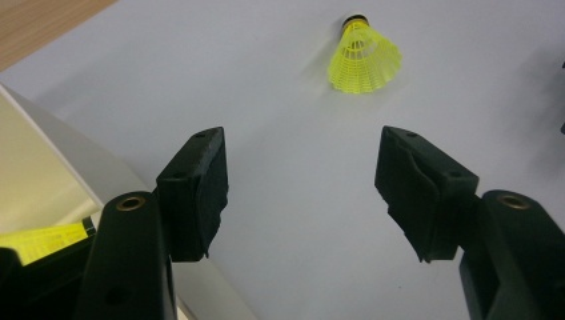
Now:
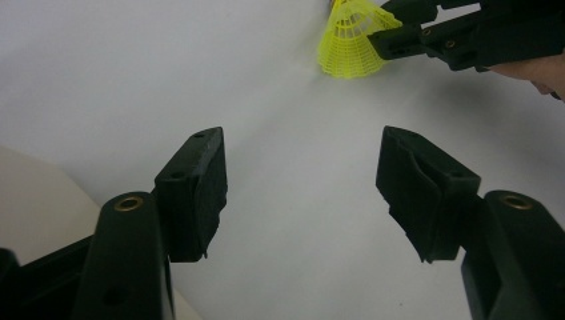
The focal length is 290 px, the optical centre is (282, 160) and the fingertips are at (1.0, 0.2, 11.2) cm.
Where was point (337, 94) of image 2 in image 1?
[346, 107]
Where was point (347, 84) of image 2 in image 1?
[355, 99]
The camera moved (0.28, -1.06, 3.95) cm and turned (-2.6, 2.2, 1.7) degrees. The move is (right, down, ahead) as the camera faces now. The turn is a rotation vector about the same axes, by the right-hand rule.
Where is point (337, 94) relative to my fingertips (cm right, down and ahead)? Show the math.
Match in image 1: (346, 107)
Lens distortion: small
Without the rotation = (346, 107) rotated by (2.6, -2.2, -1.7) degrees = (333, 92)
Disparity in x = 333 - 337 = -4 px, too small to triangulate
Estimated depth ≈ 24.6 cm
Right of the camera = (x - centre x) × depth / focal length = (337 - 282) × 24.6 / 290 = 4.7 cm
Down from the camera = (y - centre y) × depth / focal length = (94 - 160) × 24.6 / 290 = -5.6 cm
Offset = (right, down, depth) - fingertips = (4.7, -5.6, 24.6) - (1.0, 0.2, 11.2) = (3.7, -5.8, 13.4) cm
If I closed now, would that point be between the fingertips? no
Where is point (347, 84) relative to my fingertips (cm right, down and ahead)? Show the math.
Match in image 1: (355, 99)
Lens distortion: small
Without the rotation = (355, 99) rotated by (2.6, -2.2, -1.7) degrees = (342, 84)
Disparity in x = 342 - 347 = -5 px, too small to triangulate
Estimated depth ≈ 24.9 cm
Right of the camera = (x - centre x) × depth / focal length = (347 - 282) × 24.9 / 290 = 5.6 cm
Down from the camera = (y - centre y) × depth / focal length = (84 - 160) × 24.9 / 290 = -6.5 cm
Offset = (right, down, depth) - fingertips = (5.6, -6.5, 24.9) - (1.0, 0.2, 11.2) = (4.6, -6.7, 13.7) cm
If I closed now, would that point be between the fingertips? no
